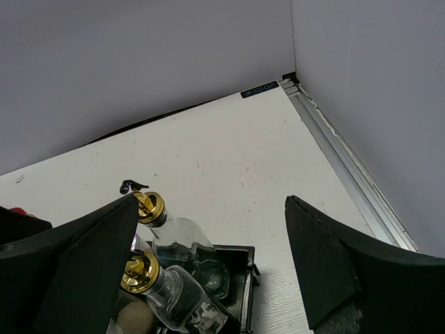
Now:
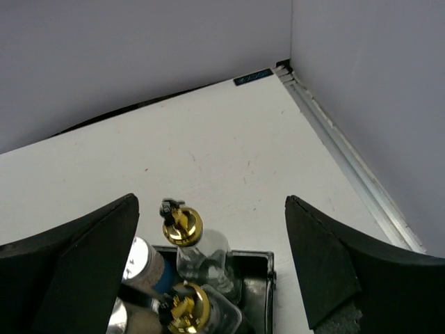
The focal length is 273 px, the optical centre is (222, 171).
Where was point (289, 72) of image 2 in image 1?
[295, 84]
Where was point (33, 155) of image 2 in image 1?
[62, 163]
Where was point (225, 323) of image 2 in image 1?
[184, 297]
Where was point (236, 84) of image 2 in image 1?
[243, 97]
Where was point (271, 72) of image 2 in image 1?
[277, 85]
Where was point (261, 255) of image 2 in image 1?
[242, 249]
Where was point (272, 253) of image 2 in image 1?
[253, 248]
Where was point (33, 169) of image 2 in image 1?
[61, 175]
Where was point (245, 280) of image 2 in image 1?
[234, 278]
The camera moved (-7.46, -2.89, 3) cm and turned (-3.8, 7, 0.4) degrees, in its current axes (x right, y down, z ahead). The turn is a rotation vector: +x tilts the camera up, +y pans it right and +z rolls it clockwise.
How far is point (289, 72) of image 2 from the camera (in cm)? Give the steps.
In image 1: (295, 84)
Lens distortion: small
Without the rotation = (295, 84) rotated by (3.8, -7, -0.4) degrees = (261, 66)
Disparity in x = 261 - 289 = -28 px
Pixels from centre = 261 - 222 = 39 px
Depth = (focal length × move right - pixels from centre × move ahead) / disparity = (273 × (-7.46) - 39 × 3) / (-28) = (-2036.58 - 117) / (-28) = -2153.58 / (-28) = 76.9 cm
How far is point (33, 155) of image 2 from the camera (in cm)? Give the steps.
In image 1: (62, 163)
Lens distortion: small
Without the rotation = (62, 163) rotated by (3.8, -7, -0.4) degrees = (13, 145)
Disparity in x = 13 - 33 = -20 px
Pixels from centre = 13 - 222 = -209 px
Depth = (focal length × move right - pixels from centre × move ahead) / disparity = (273 × (-7.46) - (-209) × 3) / (-20) = (-2036.58 - (-627)) / (-20) = -1409.58 / (-20) = 70.5 cm
